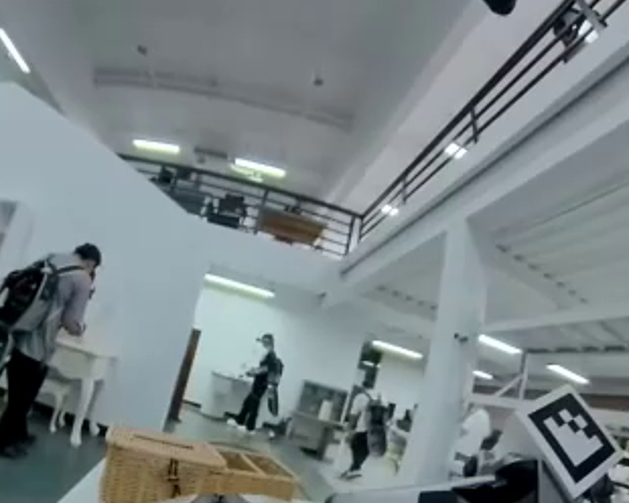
<question>Depth difference? the surface at (258, 240) vs. the surface at (167, 455).</question>
<answer>429 cm</answer>
<question>camera to the surface at (86, 467) distance pls</question>
<answer>125 cm</answer>
<question>The surface at (343, 145) is how far from the camera?</question>
<answer>738 cm</answer>
<question>Range to the surface at (402, 386)?</question>
<answer>540 cm</answer>
<question>When you look at this picture and think about how far things are from the camera, which would you say is nearer, the surface at (124, 234) or the surface at (270, 213)?</question>
<answer>the surface at (124, 234)</answer>
